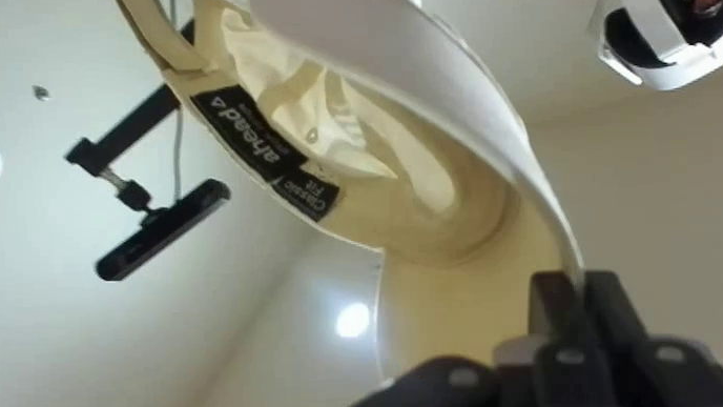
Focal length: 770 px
> What's the distance from my viewpoint to the surface at (90, 110)? Give it in centimeters.
approx. 344 centimeters
> What's the distance from my viewpoint to the surface at (78, 19)? Give it in centimeters.
approx. 336 centimeters
> Could you check if the surface at (13, 206) is closer to the camera than 100 centimeters?
no
> What depth would a depth sensor at the camera report for the surface at (282, 321)? Give it in centimeters.
approx. 381 centimeters
> Work out how far the surface at (103, 96) is from the camera's viewpoint. Give it in centimeters.
approx. 345 centimeters
> Please tell me the depth of the surface at (17, 144) as seen from the camera. Give it in centimeters.
approx. 332 centimeters
> Find the distance between the surface at (156, 285) and the surface at (103, 96). Give it in centimeters.
approx. 88 centimeters
